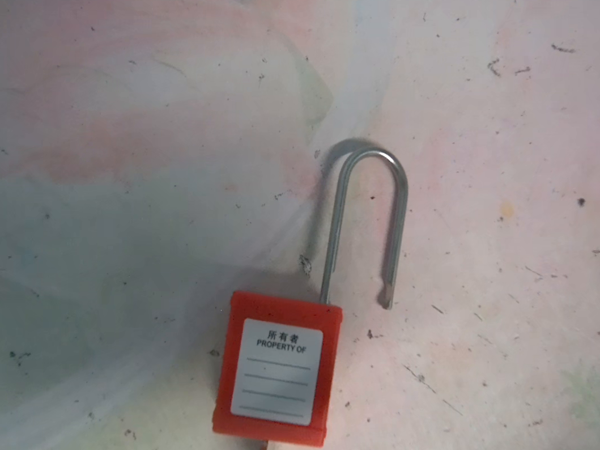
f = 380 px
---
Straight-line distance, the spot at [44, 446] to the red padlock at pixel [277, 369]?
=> Approximately 0.095 metres
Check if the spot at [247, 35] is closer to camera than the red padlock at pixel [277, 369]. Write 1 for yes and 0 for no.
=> 0
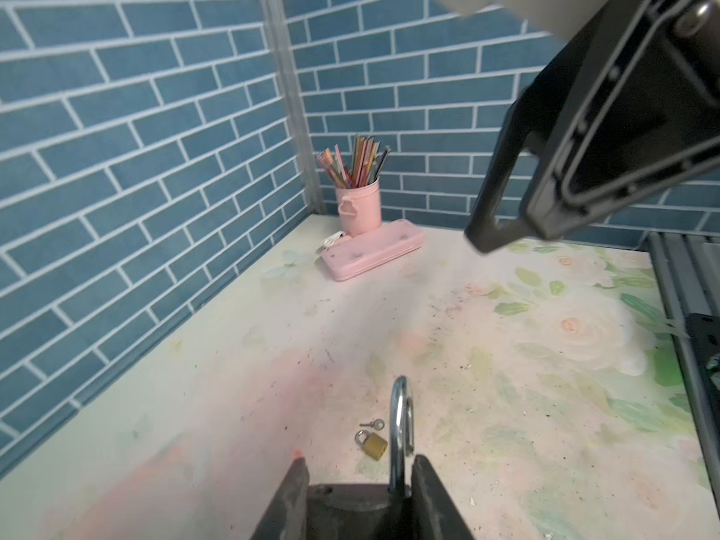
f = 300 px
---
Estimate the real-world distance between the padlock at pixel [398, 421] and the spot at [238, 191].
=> Approximately 0.655 metres
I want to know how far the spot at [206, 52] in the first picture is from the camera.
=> Approximately 0.157 metres
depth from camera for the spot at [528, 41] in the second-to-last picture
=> Approximately 0.166 metres
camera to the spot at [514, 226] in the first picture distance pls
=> Approximately 0.158 metres
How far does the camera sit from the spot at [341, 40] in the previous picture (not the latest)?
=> Approximately 0.161 metres
